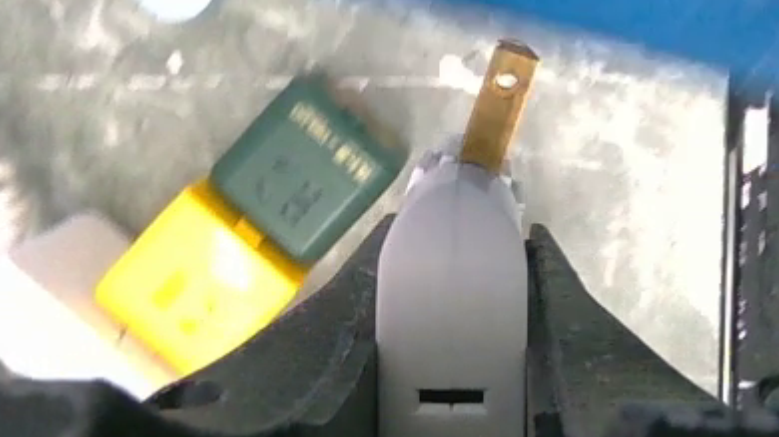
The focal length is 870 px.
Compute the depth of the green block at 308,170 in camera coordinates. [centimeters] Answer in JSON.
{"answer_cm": 34}
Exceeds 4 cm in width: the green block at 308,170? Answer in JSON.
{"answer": true}
